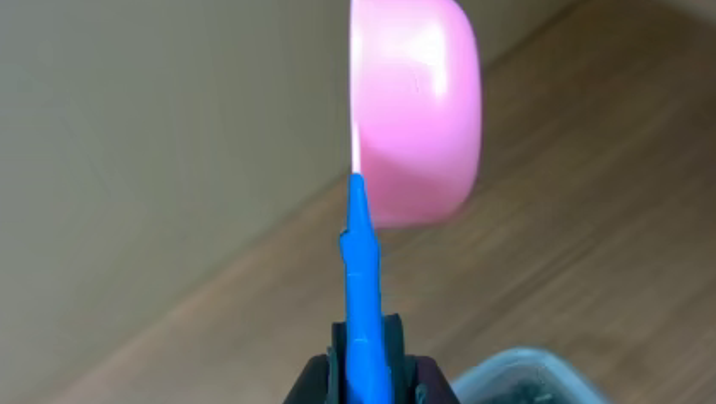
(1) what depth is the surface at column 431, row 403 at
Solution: 0.075 m
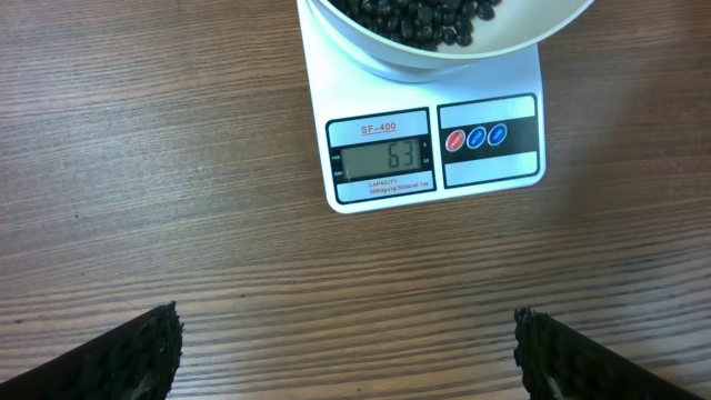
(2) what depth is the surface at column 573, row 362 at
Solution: 0.076 m
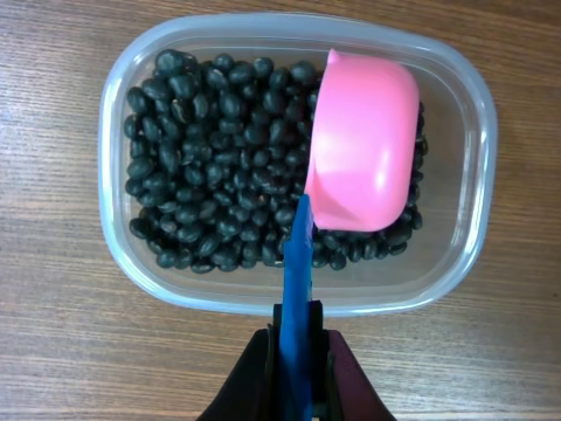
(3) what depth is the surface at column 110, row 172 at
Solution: 0.147 m
